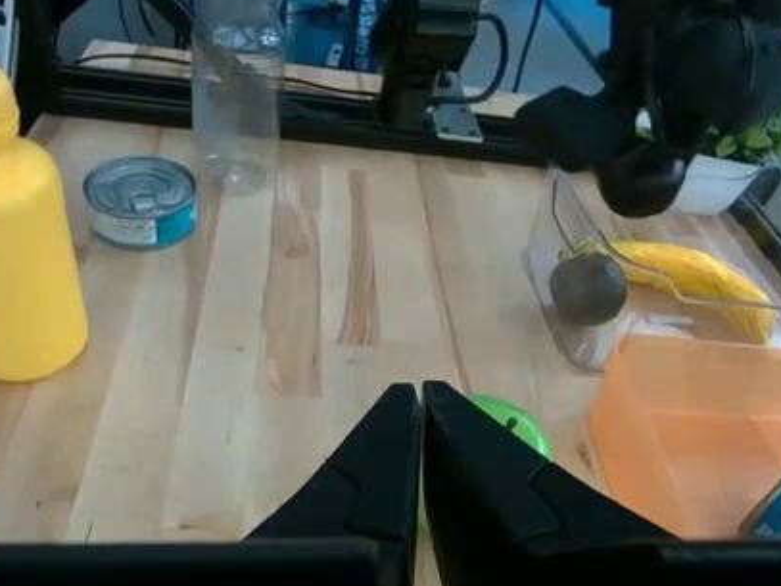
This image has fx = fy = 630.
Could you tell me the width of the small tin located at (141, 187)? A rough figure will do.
8 cm
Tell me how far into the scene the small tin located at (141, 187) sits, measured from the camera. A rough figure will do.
49 cm
